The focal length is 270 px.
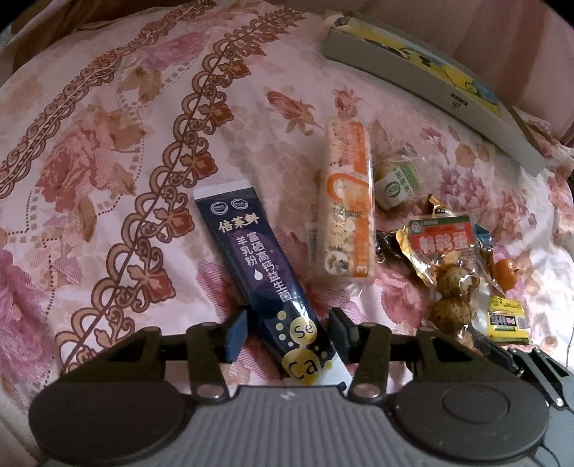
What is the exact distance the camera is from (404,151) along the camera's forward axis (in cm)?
23.1

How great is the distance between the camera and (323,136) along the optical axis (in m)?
0.214

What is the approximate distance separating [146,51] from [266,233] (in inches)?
9.95

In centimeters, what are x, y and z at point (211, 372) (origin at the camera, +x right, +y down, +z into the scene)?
(-2.2, 3.5, 6.8)

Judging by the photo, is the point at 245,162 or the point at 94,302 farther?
the point at 245,162

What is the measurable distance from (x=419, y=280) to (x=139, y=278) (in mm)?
212

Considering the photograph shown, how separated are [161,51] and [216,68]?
0.247 ft

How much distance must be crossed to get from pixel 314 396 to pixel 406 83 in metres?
0.318

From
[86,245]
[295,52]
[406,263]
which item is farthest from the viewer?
[295,52]

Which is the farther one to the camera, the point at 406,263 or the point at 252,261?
the point at 406,263

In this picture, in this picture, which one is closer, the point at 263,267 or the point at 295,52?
the point at 263,267

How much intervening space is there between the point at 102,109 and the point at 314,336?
26.5 cm

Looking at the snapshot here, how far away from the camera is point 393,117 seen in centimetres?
23.1

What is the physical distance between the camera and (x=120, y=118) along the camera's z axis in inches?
7.21

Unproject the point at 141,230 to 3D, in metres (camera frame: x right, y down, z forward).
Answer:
(-0.097, -0.012, 0.157)

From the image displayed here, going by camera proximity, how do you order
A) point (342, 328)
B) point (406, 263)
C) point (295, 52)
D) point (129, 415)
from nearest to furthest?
point (129, 415) < point (342, 328) < point (406, 263) < point (295, 52)

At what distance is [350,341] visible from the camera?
0.103 meters

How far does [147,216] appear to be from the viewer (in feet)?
0.537

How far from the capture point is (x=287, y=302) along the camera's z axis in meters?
0.149

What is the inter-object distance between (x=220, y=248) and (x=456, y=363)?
14.0 cm

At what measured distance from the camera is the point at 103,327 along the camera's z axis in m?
0.121

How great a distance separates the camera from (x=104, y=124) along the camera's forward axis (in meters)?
0.173

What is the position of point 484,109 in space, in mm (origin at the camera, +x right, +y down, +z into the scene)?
(234, -167, 220)
